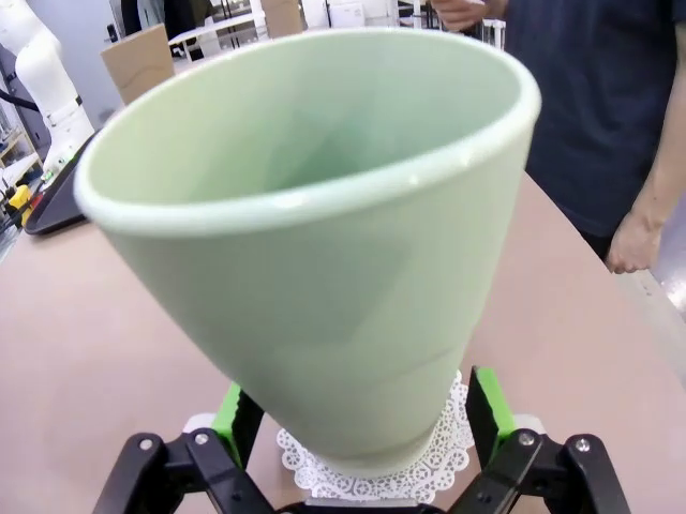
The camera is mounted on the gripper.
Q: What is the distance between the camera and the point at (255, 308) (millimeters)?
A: 60mm from the camera.
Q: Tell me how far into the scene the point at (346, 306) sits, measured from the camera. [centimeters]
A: Around 6.0cm.
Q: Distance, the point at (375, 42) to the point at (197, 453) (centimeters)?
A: ~12.1cm
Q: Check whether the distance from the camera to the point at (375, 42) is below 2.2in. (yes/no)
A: No
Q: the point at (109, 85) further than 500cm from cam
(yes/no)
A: No
